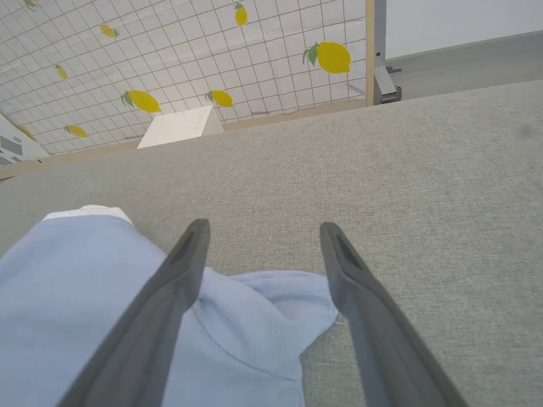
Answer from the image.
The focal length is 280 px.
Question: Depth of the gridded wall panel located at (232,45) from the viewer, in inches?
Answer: 26.1 in.

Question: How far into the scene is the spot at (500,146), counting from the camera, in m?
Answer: Approximately 0.228 m.

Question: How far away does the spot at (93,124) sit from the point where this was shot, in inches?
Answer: That's 35.1 in.

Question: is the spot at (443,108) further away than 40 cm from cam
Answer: no

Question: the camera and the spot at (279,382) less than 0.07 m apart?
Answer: no

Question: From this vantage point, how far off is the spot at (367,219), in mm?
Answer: Around 213 mm.

